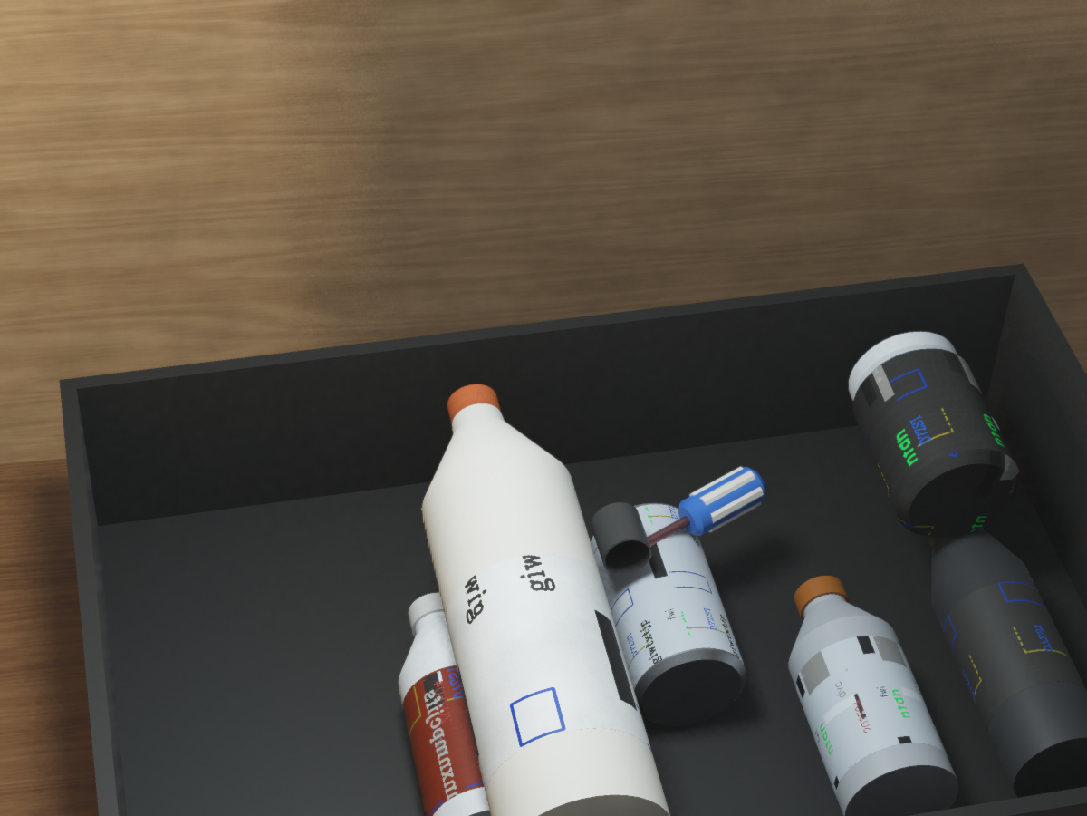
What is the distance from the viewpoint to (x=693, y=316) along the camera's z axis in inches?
54.92

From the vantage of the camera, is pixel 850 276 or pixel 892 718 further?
pixel 850 276

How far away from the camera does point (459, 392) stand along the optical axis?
1338 mm

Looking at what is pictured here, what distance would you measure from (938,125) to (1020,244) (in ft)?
0.521

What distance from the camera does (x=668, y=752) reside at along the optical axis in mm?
1298

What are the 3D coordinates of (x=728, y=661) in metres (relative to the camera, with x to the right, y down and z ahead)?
(0.104, 0.142, 1.275)

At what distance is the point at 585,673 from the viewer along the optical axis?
1.165 metres

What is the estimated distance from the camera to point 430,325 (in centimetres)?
186.5

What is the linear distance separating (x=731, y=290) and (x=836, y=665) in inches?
26.16

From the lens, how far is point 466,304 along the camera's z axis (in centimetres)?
185.5

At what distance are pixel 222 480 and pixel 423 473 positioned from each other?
127 millimetres

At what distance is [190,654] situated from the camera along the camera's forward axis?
1.339 m

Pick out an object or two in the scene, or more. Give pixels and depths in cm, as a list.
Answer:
- cap [620,539]: 128.3 cm
- jar [931,435]: 131.8 cm

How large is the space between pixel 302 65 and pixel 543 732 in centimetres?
69.4

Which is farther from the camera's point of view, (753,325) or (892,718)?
(753,325)

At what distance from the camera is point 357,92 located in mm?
1694

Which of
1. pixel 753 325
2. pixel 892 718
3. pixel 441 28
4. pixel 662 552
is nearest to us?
pixel 892 718

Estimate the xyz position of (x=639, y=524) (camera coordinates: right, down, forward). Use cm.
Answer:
(5.5, 6.6, 129.8)
